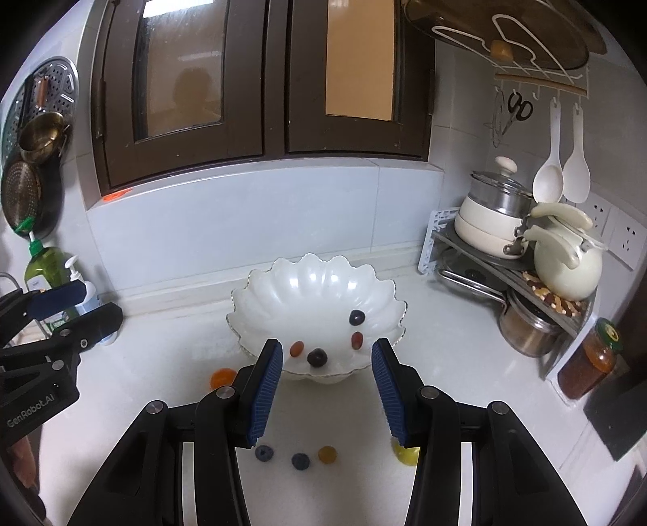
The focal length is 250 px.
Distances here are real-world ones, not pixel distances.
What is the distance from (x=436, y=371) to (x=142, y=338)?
0.54m

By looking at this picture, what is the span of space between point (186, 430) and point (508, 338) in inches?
20.80

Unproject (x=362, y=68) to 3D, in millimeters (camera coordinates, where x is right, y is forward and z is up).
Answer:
(77, 389, 450)

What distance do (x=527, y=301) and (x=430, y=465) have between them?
1.481 feet

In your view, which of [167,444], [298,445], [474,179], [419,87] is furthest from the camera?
[419,87]

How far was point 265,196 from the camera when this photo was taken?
417 millimetres

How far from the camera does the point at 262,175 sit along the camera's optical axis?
394 millimetres

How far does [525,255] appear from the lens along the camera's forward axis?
392 mm

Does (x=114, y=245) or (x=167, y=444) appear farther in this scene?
(x=114, y=245)

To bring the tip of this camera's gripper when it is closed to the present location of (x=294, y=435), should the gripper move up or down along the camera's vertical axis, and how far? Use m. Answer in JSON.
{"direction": "down", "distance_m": 0.164}

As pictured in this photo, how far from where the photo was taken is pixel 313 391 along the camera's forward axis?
12.99 inches

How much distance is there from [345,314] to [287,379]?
16.3cm

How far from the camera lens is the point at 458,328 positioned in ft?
1.42

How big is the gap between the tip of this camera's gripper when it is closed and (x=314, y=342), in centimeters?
27.7

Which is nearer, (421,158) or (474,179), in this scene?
(474,179)

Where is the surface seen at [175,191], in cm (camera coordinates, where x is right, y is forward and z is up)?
(-26.0, 35.1, 14.9)

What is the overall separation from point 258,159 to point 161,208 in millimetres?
206

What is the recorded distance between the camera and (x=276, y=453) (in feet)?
0.81

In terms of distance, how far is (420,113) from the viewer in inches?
18.54

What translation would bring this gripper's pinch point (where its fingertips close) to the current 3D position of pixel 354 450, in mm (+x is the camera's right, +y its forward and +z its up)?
(33, 127, -177)

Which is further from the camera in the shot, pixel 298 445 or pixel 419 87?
pixel 419 87

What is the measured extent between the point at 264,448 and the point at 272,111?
53.9 cm

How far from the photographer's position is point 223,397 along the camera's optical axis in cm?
7.2

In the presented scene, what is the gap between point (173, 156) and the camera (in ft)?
1.20

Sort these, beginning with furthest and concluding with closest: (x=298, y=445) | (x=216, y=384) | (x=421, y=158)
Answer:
(x=421, y=158), (x=216, y=384), (x=298, y=445)

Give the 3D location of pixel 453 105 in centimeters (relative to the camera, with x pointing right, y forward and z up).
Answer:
(28.7, 41.2, 39.4)

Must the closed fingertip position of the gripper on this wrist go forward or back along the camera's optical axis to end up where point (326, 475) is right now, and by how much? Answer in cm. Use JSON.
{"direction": "forward", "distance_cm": 9.9}
